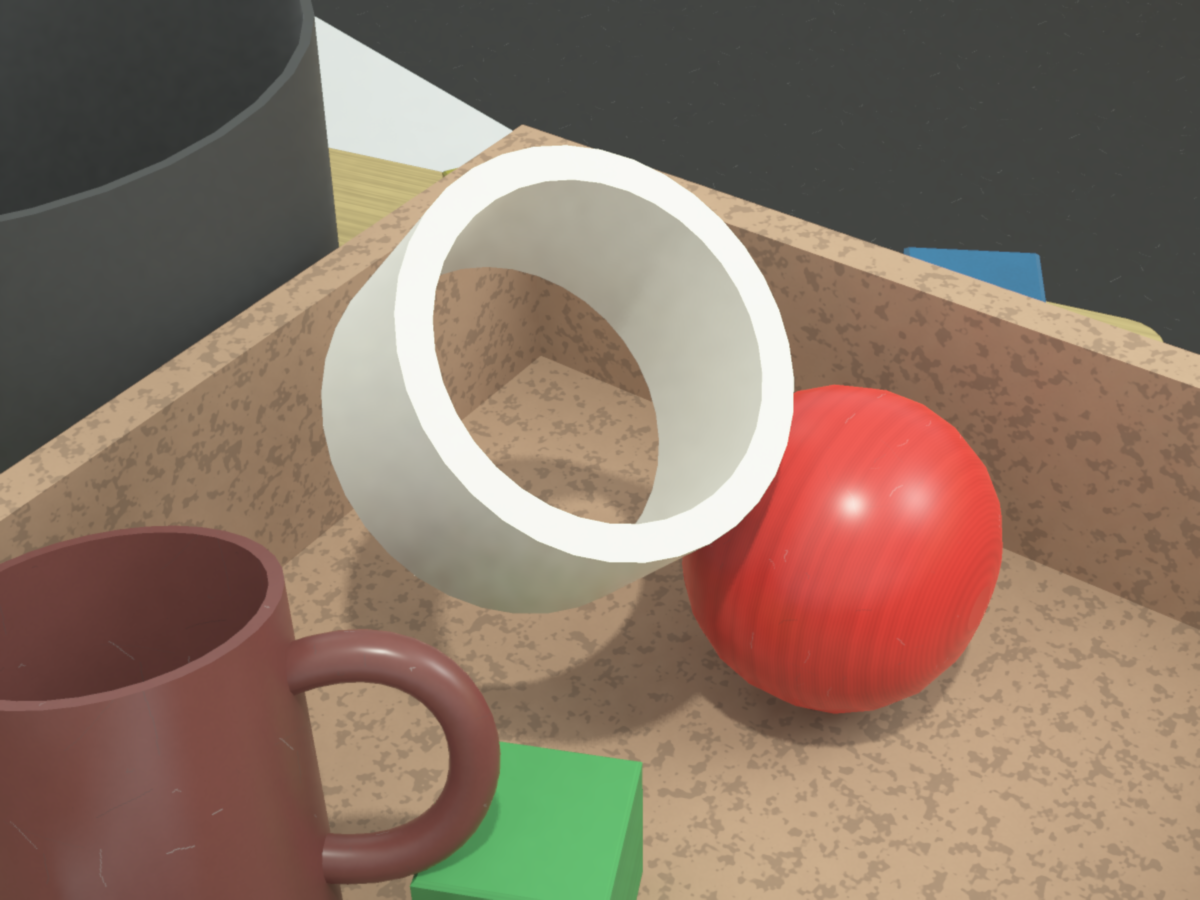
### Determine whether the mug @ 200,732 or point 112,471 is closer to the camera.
The mug @ 200,732

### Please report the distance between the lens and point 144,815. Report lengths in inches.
11.6 in

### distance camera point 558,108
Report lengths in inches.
102.6 in

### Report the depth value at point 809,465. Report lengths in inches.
14.8 in

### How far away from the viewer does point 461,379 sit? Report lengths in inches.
19.8 in

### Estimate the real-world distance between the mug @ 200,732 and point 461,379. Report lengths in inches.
8.7 in

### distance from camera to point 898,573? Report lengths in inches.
14.6 in

